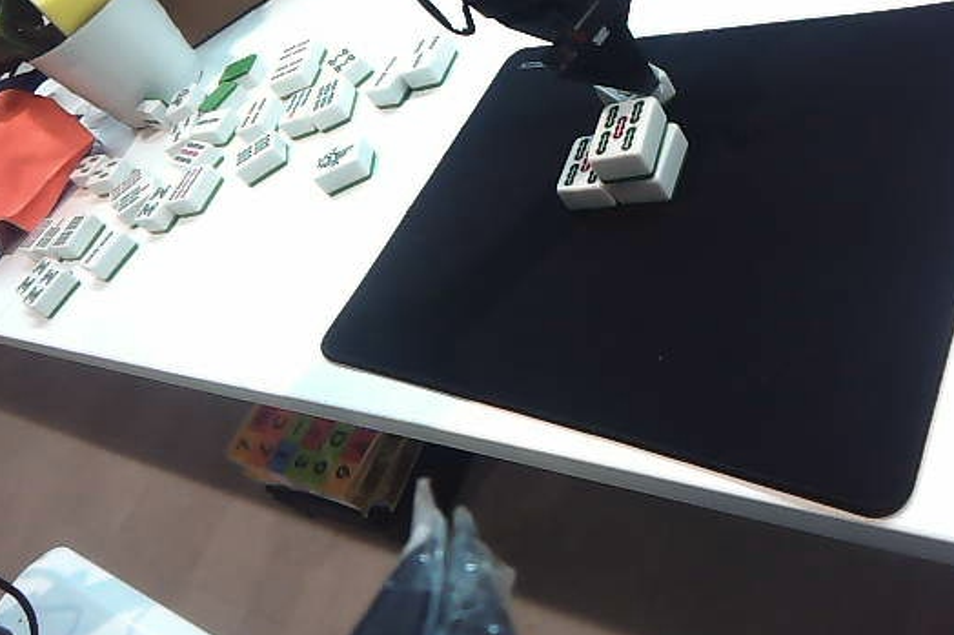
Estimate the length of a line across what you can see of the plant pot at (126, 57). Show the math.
Actual span ~ 13.4 cm
Edges: (81, 98), (169, 21)
Span in pixels = sqrt((169 - 81)**2 + (98 - 21)**2) = 117 px
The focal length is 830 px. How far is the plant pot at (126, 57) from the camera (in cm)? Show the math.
Depth = focal length * actual span / span in pixels = 830 * 13.4 / 117 = 95.1 cm
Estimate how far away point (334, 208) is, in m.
0.658
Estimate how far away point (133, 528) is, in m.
1.696
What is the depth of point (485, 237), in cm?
53.1
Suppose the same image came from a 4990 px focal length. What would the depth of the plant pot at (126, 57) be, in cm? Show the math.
Depth = focal length * actual span / span in pixels = 4990 * 13.4 / 117 = 571.5 cm
